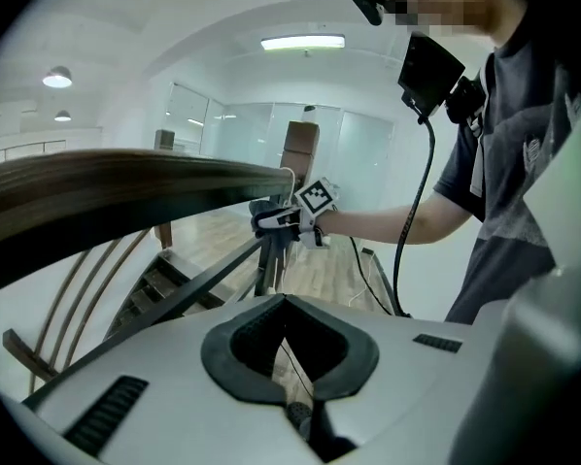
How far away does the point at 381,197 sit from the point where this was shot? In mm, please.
~2256 millimetres
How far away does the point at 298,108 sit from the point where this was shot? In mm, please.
~2145 millimetres
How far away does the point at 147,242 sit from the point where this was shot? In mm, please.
~1181 millimetres
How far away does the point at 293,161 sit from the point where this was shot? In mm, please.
~658 millimetres
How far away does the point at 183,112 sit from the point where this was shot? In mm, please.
~1743 millimetres
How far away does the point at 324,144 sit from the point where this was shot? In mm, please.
~2249 millimetres
